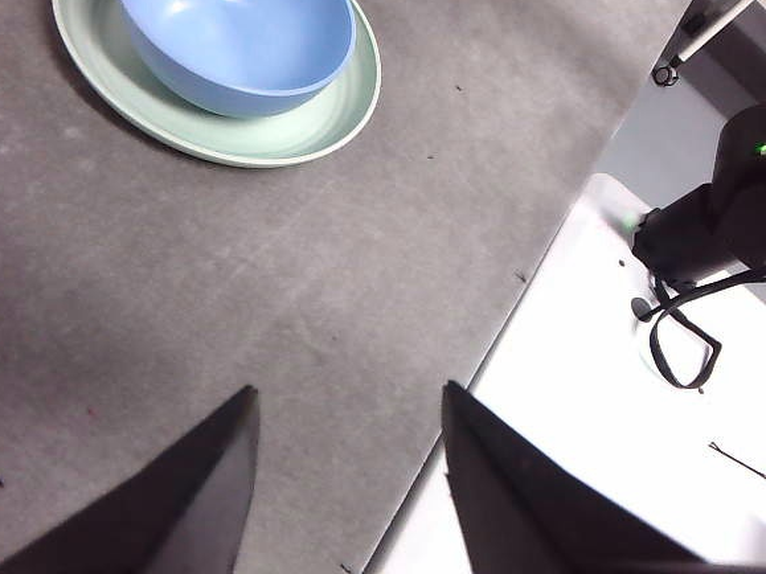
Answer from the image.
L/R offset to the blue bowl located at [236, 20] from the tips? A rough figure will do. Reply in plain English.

Probably 8 centimeters to the left.

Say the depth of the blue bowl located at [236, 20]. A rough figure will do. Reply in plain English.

Approximately 40 centimeters.

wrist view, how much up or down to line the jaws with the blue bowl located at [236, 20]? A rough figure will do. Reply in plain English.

8 centimeters up in the tool frame.

